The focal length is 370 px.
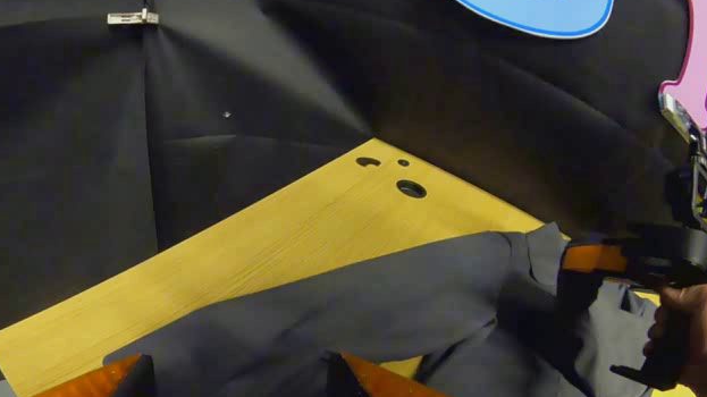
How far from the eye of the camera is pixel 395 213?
0.554 meters

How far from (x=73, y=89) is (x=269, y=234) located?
16.86 inches

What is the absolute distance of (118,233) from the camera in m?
0.626

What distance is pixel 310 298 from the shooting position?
0.346 metres

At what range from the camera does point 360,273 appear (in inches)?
15.63

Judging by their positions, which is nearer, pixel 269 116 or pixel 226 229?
pixel 226 229

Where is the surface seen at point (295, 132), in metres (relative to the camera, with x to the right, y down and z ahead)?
(-0.113, -0.152, 0.714)

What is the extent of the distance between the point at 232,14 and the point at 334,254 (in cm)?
53.1

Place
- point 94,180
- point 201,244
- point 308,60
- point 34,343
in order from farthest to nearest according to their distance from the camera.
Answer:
1. point 308,60
2. point 94,180
3. point 201,244
4. point 34,343

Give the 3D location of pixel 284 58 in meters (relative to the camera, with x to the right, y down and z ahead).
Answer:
(-0.118, -0.306, 0.641)

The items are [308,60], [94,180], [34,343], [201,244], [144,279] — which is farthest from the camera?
[308,60]

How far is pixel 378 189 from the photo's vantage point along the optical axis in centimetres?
60.3

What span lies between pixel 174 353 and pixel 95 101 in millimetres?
506

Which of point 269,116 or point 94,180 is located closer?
point 94,180

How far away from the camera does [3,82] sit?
0.325m

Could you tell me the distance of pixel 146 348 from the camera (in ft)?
0.772

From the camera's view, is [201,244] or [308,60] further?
[308,60]

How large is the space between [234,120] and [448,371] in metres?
0.610

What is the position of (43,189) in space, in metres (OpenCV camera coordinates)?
(-0.523, -0.019, 0.455)

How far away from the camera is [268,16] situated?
0.609 m

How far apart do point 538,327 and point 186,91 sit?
28.18 inches

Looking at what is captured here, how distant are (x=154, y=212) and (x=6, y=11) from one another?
548 mm

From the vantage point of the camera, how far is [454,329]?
363mm
